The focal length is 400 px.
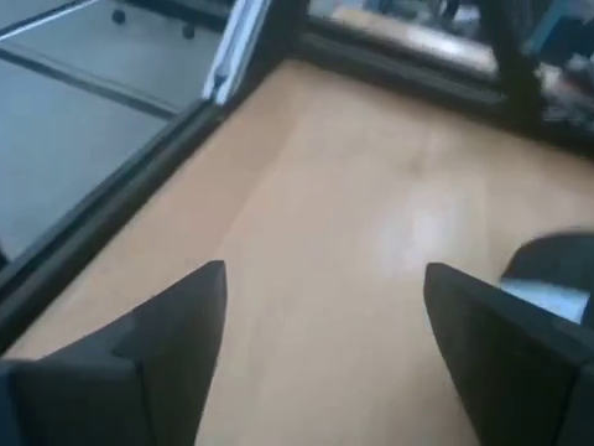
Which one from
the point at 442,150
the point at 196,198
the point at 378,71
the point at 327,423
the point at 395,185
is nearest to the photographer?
the point at 327,423

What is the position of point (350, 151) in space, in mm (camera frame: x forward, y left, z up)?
(272, -36, 48)

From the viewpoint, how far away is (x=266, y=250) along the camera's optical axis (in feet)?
0.67

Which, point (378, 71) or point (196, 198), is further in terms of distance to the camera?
point (378, 71)

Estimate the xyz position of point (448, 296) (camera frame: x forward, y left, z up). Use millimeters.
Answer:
(93, -35, -17)

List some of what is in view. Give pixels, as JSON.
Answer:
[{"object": "pale label", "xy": [556, 299]}]

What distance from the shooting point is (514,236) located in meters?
0.24

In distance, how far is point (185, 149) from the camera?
0.24m

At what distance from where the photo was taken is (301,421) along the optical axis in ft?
0.50

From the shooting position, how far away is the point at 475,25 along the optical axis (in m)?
0.34

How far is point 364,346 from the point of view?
0.18 metres

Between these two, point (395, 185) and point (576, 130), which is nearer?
point (395, 185)

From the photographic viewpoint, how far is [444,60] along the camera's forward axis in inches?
13.26

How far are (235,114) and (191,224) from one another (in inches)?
4.12

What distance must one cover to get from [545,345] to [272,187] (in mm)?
183

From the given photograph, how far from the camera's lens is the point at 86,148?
1085mm

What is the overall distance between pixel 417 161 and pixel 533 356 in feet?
0.73
